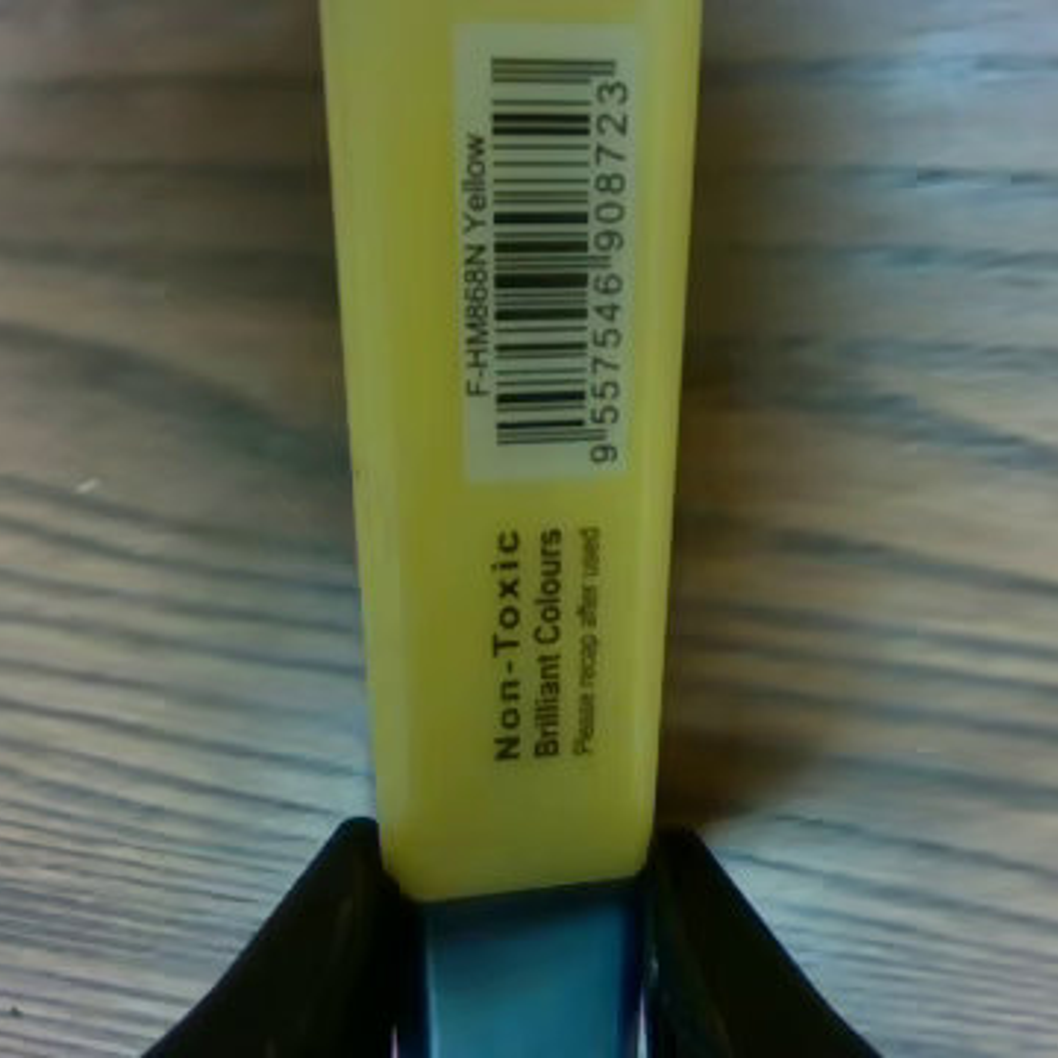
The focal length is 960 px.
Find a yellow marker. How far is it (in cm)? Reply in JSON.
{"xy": [512, 101], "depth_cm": 6.2}
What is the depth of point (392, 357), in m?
0.066
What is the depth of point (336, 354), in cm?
8.5
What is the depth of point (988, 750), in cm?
9.1
